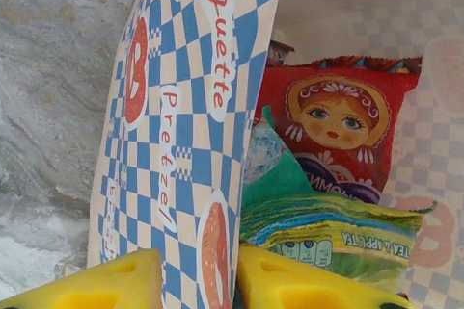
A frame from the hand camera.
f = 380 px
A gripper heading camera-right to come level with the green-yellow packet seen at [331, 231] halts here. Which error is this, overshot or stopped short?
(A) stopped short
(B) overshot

(A) stopped short

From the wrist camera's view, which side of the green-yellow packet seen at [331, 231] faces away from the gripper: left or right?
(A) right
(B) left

(A) right

